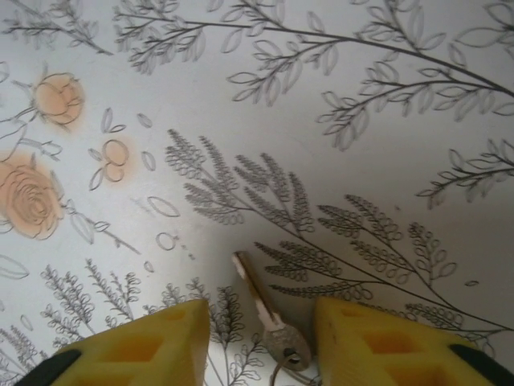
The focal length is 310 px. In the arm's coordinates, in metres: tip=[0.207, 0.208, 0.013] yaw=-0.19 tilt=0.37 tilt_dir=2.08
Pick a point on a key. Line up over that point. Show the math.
Key: pixel (284, 341)
Where the gripper would land: (264, 308)
Gap right in the picture ≈ 0.007 m
Gap up in the picture ≈ -0.009 m
Picture right, in the arm's axes = (cos(yaw), sin(yaw)) = (cos(-0.19), sin(-0.19)) = (0.982, -0.189)
Picture up, in the arm's axes = (-sin(yaw), cos(yaw)) = (0.189, 0.982)
Move = gap right * picture right + gap up * picture up = 0.007 * (0.982, -0.189) + (-0.009) * (0.189, 0.982) = (0.005, -0.010) m
New position = tip + move = (0.207, 0.208) + (0.005, -0.010) = (0.212, 0.198) m
Length of the move = sqrt(0.005^2 + (-0.010)^2) = 0.011 m
Lined up before the move (within 0.02 m)? 0.011 < 0.02, so yes
